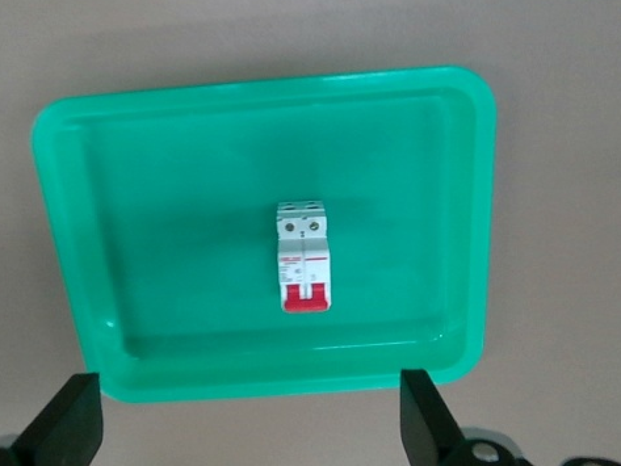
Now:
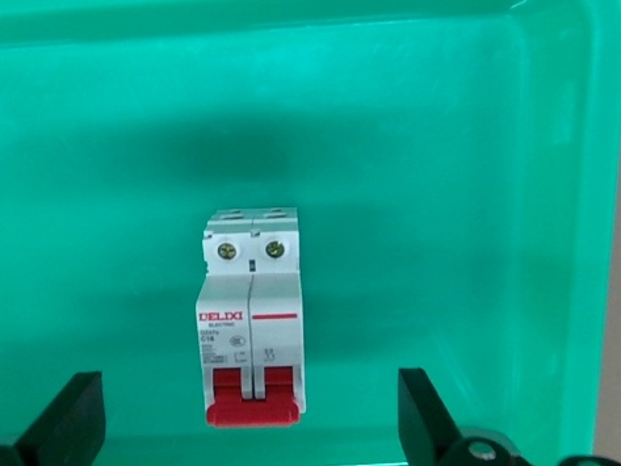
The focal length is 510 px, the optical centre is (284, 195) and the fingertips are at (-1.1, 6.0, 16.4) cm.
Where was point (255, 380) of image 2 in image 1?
[306, 289]
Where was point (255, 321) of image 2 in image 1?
[306, 261]
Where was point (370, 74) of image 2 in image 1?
[363, 128]
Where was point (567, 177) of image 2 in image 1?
[468, 184]
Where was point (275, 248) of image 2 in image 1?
[314, 225]
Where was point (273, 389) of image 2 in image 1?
[315, 293]
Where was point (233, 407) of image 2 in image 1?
[296, 302]
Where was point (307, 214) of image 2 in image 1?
[328, 204]
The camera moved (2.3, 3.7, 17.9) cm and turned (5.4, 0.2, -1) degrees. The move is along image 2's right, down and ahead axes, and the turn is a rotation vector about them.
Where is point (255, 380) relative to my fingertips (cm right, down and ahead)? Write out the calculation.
In image 1: (306, 289)
Lens distortion: small
Without the rotation = (306, 289) rotated by (-5.4, -0.2, 1) degrees = (303, 340)
Disparity in x = 303 - 255 = 48 px
Pixels from centre = 303 - 284 = 19 px
Depth = (focal length * move right - pixels from centre * move ahead) / disparity = (510 * 2.3 - 19 * 17.9) / 48 = (1173 - 340.1) / 48 = 832.9 / 48 = 17.4 cm
Right of the camera = (x - centre x) * depth / focal length = (255 - 284) * 17.4 / 510 = -1.0 cm
Down from the camera = (y - centre y) * depth / focal length = (380 - 195) * 17.4 / 510 = 6.3 cm
From the fingertips = (right, down, depth) - fingertips = (-1.0, 6.3, 17.4) - (-1.1, 6.0, 16.4) = (0.1, 0.3, 1.0) cm
Between the fingers? maybe
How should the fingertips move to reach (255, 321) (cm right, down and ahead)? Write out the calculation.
In image 1: (306, 261)
Lens distortion: small
Without the rotation = (306, 261) rotated by (-5.4, -0.2, 1) degrees = (303, 311)
Disparity in x = 303 - 255 = 48 px
Pixels from centre = 303 - 284 = 19 px
Depth = (focal length * move right - pixels from centre * move ahead) / disparity = (510 * 2.3 - 19 * 17.9) / 48 = (1173 - 340.1) / 48 = 832.9 / 48 = 17.4 cm
Right of the camera = (x - centre x) * depth / focal length = (255 - 284) * 17.4 / 510 = -1.0 cm
Down from the camera = (y - centre y) * depth / focal length = (321 - 195) * 17.4 / 510 = 4.3 cm
From the fingertips = (right, down, depth) - fingertips = (-1.0, 4.3, 17.4) - (-1.1, 6.0, 16.4) = (0.1, -1.7, 1.0) cm
Between the fingers? maybe
